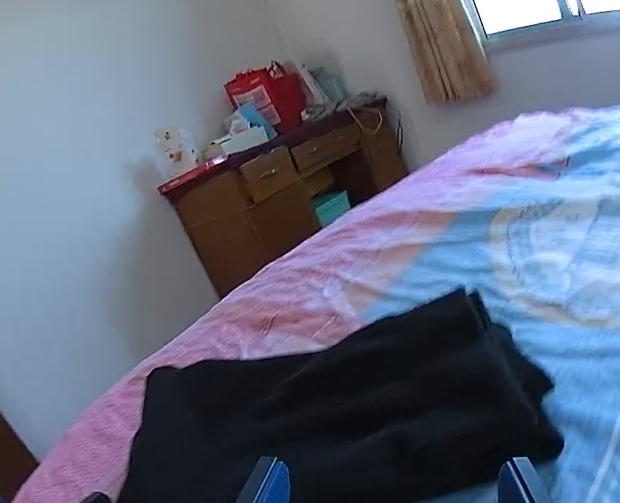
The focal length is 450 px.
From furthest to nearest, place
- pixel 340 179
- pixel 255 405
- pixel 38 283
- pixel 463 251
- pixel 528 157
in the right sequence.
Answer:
pixel 340 179 > pixel 38 283 > pixel 528 157 > pixel 463 251 > pixel 255 405

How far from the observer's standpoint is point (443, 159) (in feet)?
3.446

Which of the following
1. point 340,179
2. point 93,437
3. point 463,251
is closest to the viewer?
point 93,437

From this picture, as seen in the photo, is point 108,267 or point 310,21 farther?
point 310,21

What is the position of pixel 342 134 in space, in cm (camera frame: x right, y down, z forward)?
(14.4, -59.7, 224.1)

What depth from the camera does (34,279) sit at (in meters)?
1.709

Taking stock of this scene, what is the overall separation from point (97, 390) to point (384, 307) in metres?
1.843

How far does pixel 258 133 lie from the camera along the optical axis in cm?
215.1

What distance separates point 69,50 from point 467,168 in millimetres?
2011

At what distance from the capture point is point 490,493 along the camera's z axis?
0.187m

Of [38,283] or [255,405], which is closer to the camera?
[255,405]

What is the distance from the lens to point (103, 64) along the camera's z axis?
1965 millimetres

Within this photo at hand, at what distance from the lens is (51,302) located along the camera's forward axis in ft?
5.740

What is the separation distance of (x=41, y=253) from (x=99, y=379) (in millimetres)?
625

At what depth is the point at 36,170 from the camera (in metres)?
1.741

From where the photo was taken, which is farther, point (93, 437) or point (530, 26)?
point (530, 26)

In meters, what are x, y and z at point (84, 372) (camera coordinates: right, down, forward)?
(-1.034, 0.478, 1.808)

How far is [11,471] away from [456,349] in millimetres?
1834

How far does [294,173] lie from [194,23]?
1215 mm

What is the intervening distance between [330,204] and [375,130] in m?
0.511

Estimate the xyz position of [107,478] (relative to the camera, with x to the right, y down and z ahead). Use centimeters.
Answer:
(-17.7, 17.4, 31.6)

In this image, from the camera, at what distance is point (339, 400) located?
0.264 m

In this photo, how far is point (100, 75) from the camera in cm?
195.8
